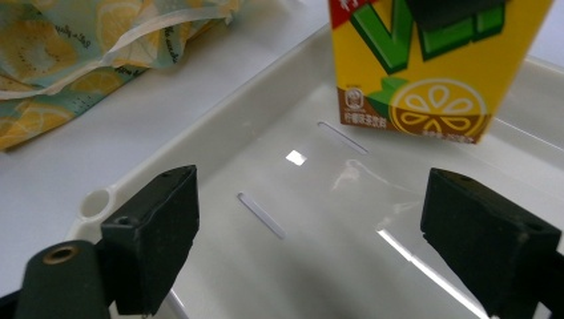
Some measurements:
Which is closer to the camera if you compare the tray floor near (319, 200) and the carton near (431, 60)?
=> carton
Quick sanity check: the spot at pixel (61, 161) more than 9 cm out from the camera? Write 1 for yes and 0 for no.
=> 1
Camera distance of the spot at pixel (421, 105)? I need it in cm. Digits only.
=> 13.0
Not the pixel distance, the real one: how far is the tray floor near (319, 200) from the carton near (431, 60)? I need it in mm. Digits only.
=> 79
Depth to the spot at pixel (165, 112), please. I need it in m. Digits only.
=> 0.194
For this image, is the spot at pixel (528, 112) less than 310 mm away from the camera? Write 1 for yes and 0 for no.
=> 1
